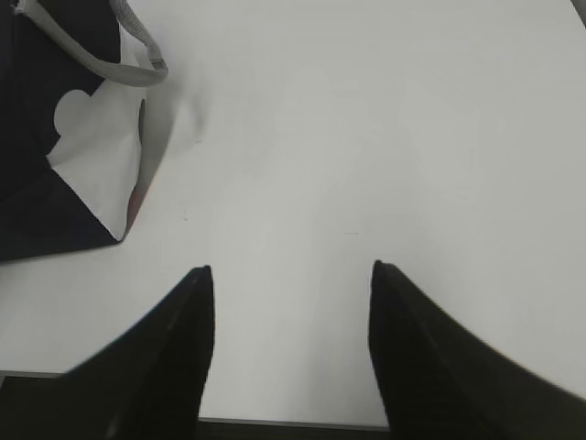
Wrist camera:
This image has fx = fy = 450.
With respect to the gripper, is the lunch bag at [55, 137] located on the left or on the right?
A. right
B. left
B

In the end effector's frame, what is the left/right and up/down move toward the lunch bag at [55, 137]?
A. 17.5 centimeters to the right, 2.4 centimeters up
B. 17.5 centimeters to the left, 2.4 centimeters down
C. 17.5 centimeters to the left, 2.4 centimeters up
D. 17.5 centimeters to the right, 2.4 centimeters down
B

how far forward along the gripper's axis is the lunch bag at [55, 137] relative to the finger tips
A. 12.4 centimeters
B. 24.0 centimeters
B

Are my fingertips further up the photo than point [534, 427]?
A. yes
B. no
A

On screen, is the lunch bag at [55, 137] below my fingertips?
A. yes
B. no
B

